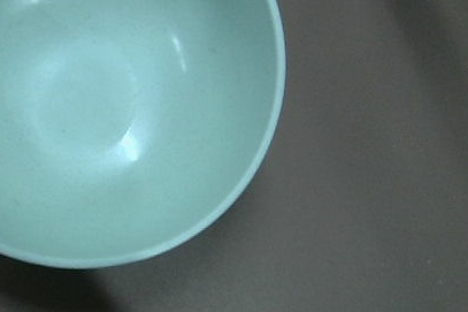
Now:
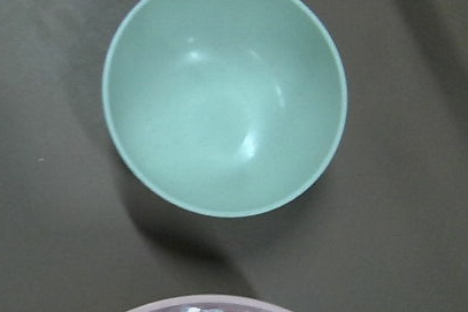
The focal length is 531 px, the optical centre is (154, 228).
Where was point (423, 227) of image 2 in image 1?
[389, 235]
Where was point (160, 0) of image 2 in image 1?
out of view
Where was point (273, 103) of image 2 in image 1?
[172, 65]
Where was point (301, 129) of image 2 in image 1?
[217, 106]
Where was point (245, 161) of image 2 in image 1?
[134, 158]
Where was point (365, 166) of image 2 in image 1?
[308, 154]
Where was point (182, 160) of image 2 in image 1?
[34, 162]
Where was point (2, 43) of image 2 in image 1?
out of view
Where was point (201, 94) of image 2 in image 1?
[60, 55]
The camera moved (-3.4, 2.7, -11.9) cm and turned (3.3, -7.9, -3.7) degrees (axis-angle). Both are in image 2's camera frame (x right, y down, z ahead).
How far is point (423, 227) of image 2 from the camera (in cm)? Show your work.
Match in image 1: (389, 235)
Lens distortion: small
With the camera's turn undone = (389, 235) rotated by (-3.3, 7.9, 3.7) degrees = (482, 286)
Shift in x = 482 - 423 = 59 px
Pixels from centre = 482 - 154 = 328 px
Depth = (focal length · move right - pixels from centre · move ahead) / shift = (531 · (-3.4) - 328 · (-11.9)) / 59 = (-1805.4 - (-3903.2)) / 59 = 2097.8 / 59 = 35.6 cm
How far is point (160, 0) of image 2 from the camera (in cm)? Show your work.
Match in image 1: out of view, so can't triangulate
Estimated depth ≈ 29.2 cm
